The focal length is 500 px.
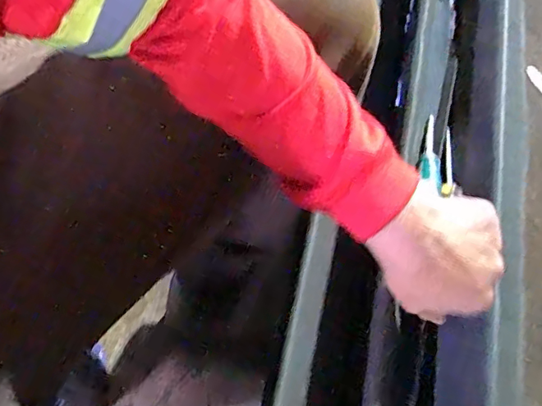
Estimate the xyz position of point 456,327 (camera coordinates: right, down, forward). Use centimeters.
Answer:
(14.8, 10.0, 39.4)

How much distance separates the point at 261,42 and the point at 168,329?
1.639 feet

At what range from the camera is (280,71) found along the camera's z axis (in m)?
0.299

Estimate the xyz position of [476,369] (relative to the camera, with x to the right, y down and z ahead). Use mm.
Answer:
(157, 127, 373)

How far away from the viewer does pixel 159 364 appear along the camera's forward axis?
67.8 cm

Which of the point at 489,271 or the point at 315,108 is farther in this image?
the point at 489,271

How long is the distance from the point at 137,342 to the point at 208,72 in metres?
0.497

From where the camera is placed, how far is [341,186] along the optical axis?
1.016 feet

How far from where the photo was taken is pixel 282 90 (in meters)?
0.300

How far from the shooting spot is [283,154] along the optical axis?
0.316m

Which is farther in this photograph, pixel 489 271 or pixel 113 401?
pixel 113 401

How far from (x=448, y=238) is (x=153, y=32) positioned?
0.721ft

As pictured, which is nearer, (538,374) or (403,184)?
(403,184)

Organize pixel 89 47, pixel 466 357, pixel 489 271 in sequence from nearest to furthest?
1. pixel 89 47
2. pixel 489 271
3. pixel 466 357

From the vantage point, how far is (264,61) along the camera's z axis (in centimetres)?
29.6

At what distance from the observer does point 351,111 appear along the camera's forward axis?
1.003 feet

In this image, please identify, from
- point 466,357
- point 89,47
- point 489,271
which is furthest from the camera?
point 466,357

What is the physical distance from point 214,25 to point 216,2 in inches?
0.49

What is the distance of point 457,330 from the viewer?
0.393 m

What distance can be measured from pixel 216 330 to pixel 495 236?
43.5cm

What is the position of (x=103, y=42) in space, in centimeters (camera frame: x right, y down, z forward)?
(-9.7, -9.3, 29.5)

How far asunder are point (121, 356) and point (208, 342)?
0.392ft

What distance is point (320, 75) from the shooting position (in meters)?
0.307
